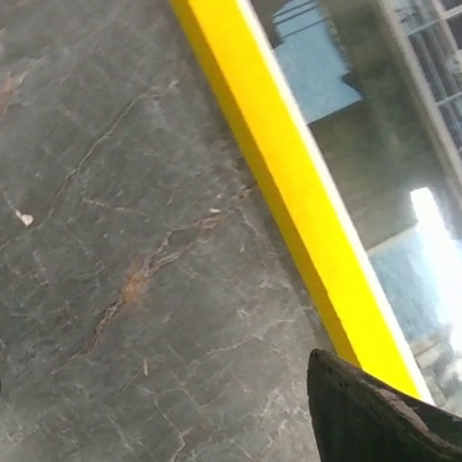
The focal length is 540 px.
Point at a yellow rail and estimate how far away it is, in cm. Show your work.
Pixel: (224, 30)
Endpoints: (271, 210), (332, 181)
Span in pixels = √((332 − 271)² + (210 − 181)²) = 68 px
Real span ≈ 3.0 cm
Distance = focal length × real span / span in pixels = 540 × 3.0 / 68 = 23.8 cm
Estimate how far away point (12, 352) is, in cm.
23.4
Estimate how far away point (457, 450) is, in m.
0.081
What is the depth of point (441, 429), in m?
0.090
